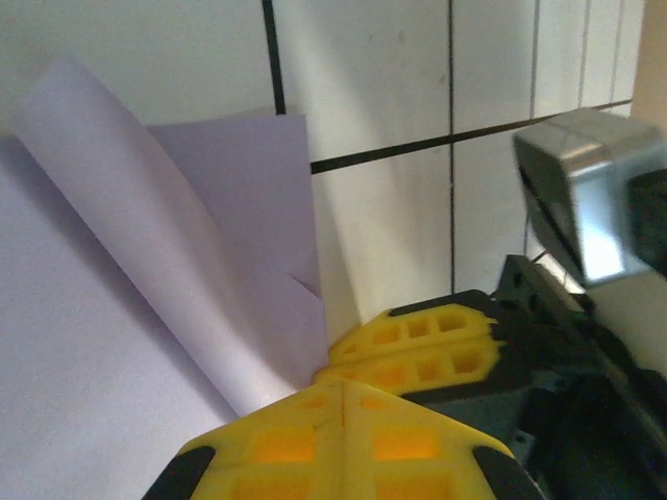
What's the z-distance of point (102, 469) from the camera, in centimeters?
10.1
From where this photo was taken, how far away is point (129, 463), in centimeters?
10.6
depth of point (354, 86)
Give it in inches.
5.6
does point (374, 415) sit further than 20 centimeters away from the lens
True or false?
false
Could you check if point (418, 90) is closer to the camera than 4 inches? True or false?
false
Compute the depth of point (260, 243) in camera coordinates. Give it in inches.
4.9
